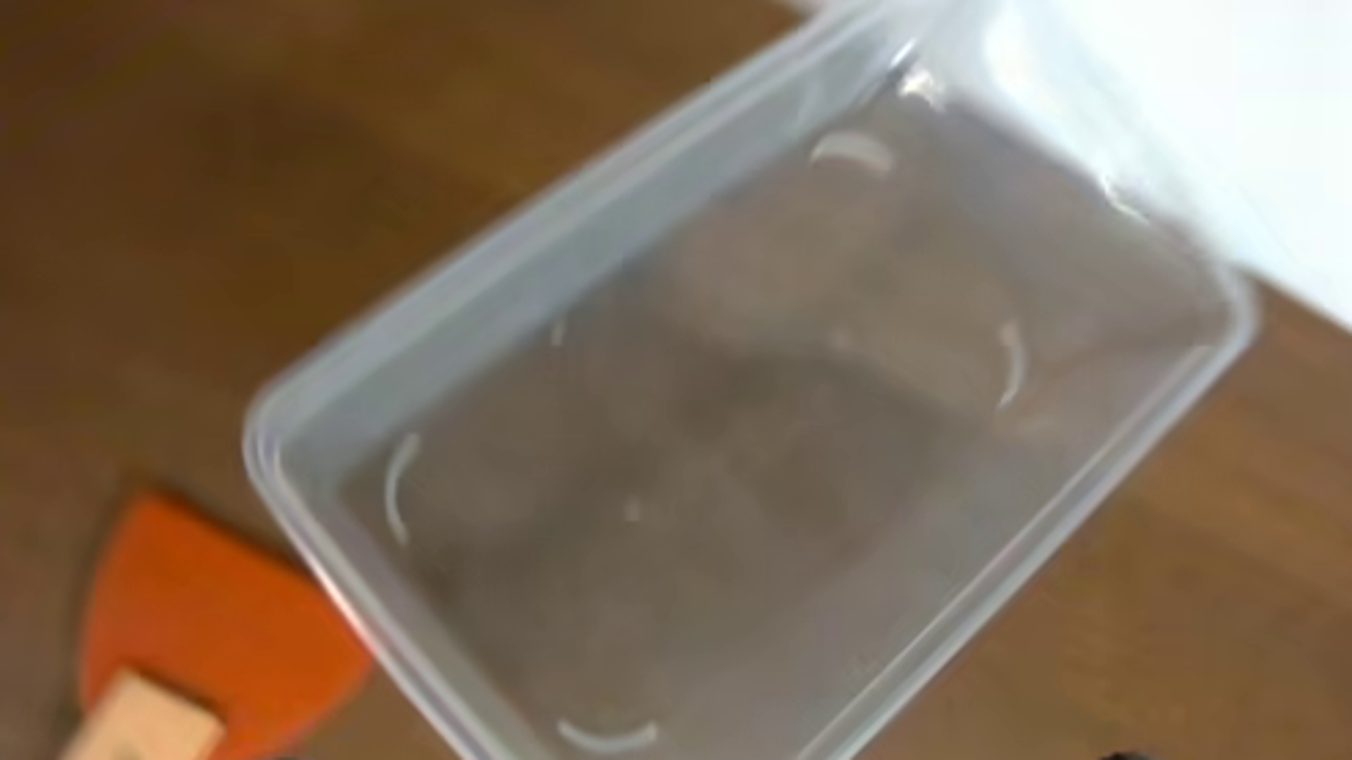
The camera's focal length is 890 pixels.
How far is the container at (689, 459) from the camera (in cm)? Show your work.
True span ≈ 26.2 cm
Opposite edges: (541, 199), (970, 635)
Span in the image = sqrt((970 - 541)^2 + (635 - 199)^2) = 612 px
Depth = focal length * true span / span in the image = 890 * 26.2 / 612 = 38.1 cm
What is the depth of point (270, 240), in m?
0.333
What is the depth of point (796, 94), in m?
0.405
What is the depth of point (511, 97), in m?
0.368
